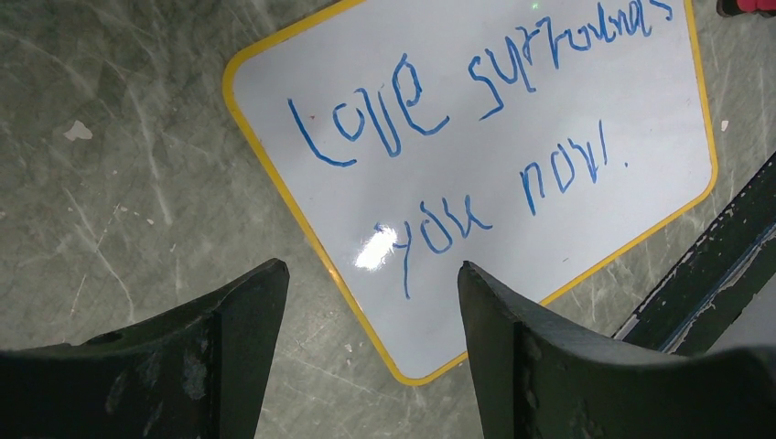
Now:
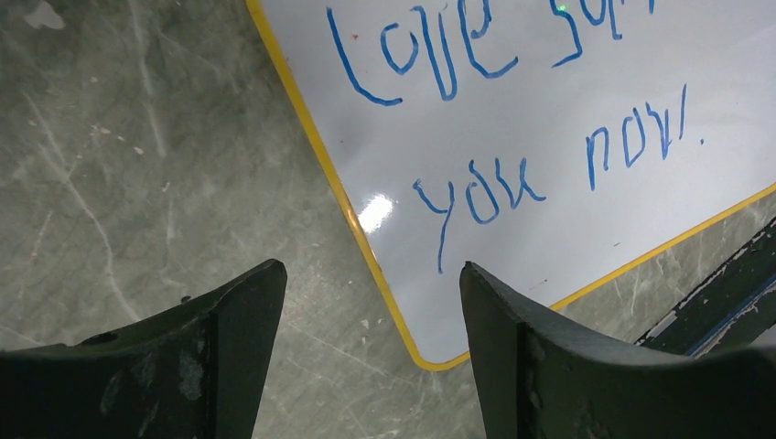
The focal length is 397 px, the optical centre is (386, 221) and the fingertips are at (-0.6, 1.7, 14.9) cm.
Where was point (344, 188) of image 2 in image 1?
[317, 234]
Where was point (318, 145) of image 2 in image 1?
[292, 203]
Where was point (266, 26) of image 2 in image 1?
[242, 117]
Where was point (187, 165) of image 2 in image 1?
[188, 229]
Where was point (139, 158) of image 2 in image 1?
[151, 227]
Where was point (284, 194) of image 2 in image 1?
[268, 244]
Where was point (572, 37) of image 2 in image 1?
[492, 95]
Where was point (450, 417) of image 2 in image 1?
[437, 428]
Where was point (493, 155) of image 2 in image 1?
[440, 195]
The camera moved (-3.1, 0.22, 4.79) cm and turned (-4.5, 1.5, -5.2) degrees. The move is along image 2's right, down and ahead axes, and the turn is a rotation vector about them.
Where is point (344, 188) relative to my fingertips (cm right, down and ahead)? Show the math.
Match in image 1: (317, 234)
Lens distortion: small
Corrected for the turn = (317, 234) rotated by (4.5, -1.5, 5.2) degrees = (307, 196)
Shift in x = 307 - 344 = -37 px
Pixels from centre = 307 - 386 = -79 px
Depth = (focal length * move right - pixels from centre * move ahead) / shift = (397 * (-3.1) - (-79) * 4.79) / (-37) = (-1230.7 - (-378.41)) / (-37) = -852.29 / (-37) = 23.0 cm
Right of the camera = (x - centre x) * depth / focal length = (344 - 386) * 23.0 / 397 = -2.4 cm
Down from the camera = (y - centre y) * depth / focal length = (188 - 221) * 23.0 / 397 = -1.9 cm
Offset = (right, down, depth) - fingertips = (-2.4, -1.9, 23.0) - (-0.6, 1.7, 14.9) = (-1.8, -3.6, 8.1) cm
Between the fingers? no
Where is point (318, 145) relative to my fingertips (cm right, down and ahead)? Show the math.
Match in image 1: (292, 203)
Lens distortion: small
Corrected for the turn = (292, 203) rotated by (4.5, -1.5, 5.2) degrees = (284, 162)
Shift in x = 284 - 318 = -34 px
Pixels from centre = 284 - 386 = -102 px
Depth = (focal length * move right - pixels from centre * move ahead) / shift = (397 * (-3.1) - (-102) * 4.79) / (-34) = (-1230.7 - (-488.58)) / (-34) = -742.12 / (-34) = 21.8 cm
Right of the camera = (x - centre x) * depth / focal length = (318 - 386) * 21.8 / 397 = -3.7 cm
Down from the camera = (y - centre y) * depth / focal length = (145 - 221) * 21.8 / 397 = -4.2 cm
Offset = (right, down, depth) - fingertips = (-3.7, -4.2, 21.8) - (-0.6, 1.7, 14.9) = (-3.1, -5.9, 6.9) cm
Between the fingers? no
